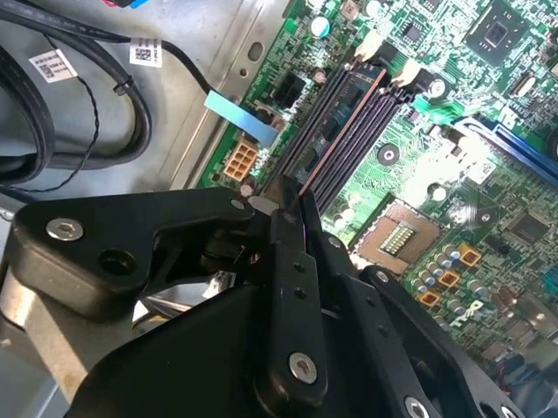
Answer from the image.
[INFO] range to the spot at pixel (541,24): 0.162 metres
[INFO] the ram at pixel (337,130) observed depth: 0.174 metres
[INFO] estimated depth of the spot at pixel (375,317): 0.086 metres
[INFO] camera range to the spot at pixel (542,203): 0.204 metres
[INFO] camera-to-spot at pixel (165,324) distance: 0.069 metres
